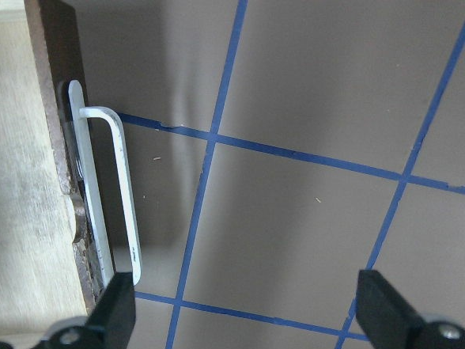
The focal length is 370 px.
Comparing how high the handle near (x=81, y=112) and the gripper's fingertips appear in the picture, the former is higher.
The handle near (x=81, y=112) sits 19.7 cm from the gripper's fingertips.
